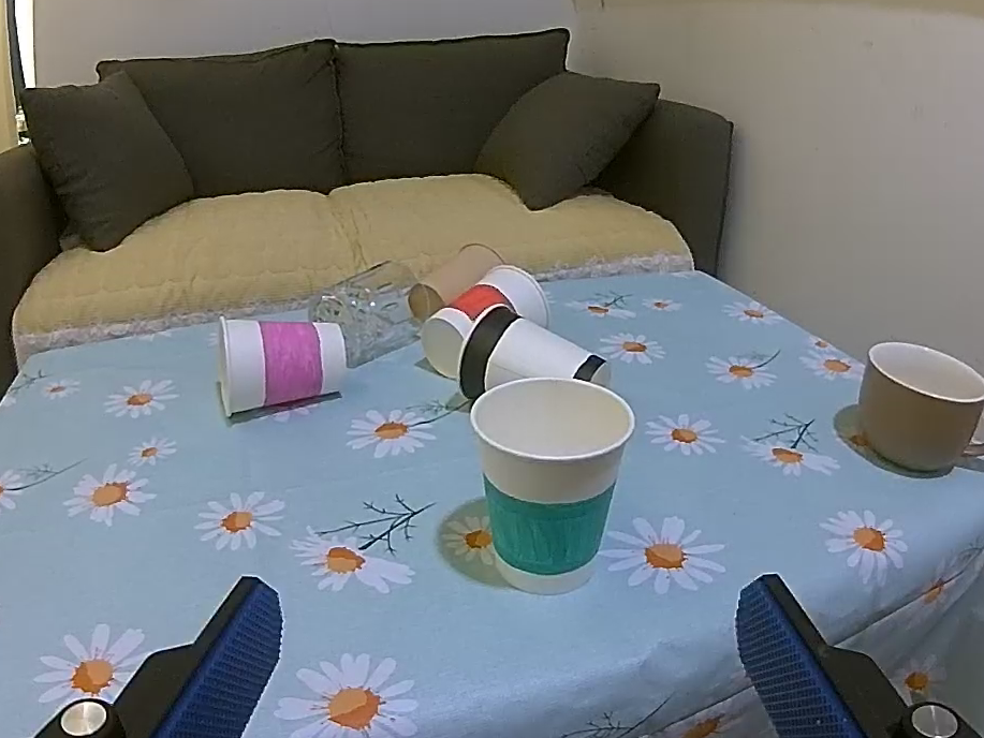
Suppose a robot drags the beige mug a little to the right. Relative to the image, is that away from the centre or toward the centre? Away from the centre
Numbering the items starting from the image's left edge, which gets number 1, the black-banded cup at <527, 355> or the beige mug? The black-banded cup
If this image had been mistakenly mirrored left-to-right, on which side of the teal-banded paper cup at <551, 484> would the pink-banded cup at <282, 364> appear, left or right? Right
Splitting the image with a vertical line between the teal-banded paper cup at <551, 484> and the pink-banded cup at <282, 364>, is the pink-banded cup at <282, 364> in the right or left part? Left
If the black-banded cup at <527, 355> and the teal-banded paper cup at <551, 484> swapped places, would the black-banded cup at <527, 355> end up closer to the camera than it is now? Yes
